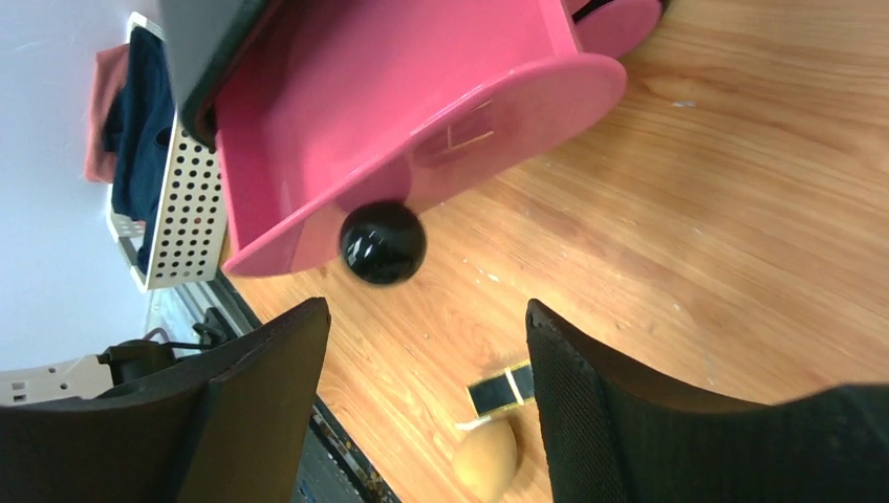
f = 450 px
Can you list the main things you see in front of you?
Pink drawer, black knob, wooden surface, white basket with cloth, dark rectangular item, tan rounded object, gripper fingers.
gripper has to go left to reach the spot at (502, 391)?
No.
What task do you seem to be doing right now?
I seem to be reaching toward the round knob on a drawer, perhaps to open or close it.
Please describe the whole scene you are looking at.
A pink drawer with a shiny black round knob sits over a wood-grain surface, with two dark gripper fingers at the bottom of the view. Between the fingers are a small dark rectangular item with a pale stripe and a tan rounded object. On the left, a white perforated basket holds dark blue and pinkish cloth beside a pale wall.
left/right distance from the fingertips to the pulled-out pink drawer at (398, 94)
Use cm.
Left: 1.1cm.
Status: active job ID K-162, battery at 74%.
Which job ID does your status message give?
The active job ID is K-162.
